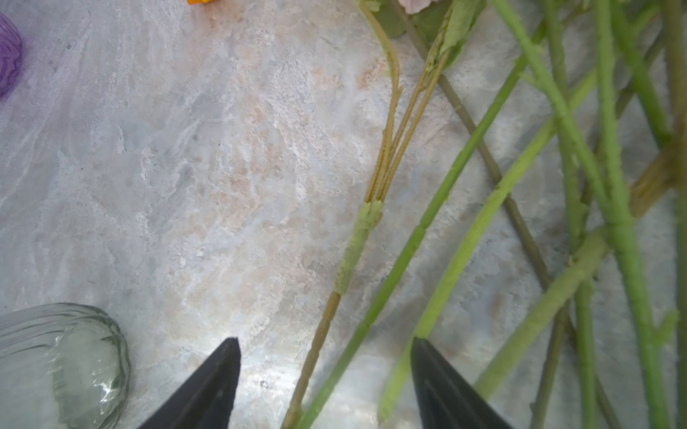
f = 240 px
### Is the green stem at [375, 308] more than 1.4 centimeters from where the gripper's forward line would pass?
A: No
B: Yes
B

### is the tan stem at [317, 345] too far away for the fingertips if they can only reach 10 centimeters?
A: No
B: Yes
A

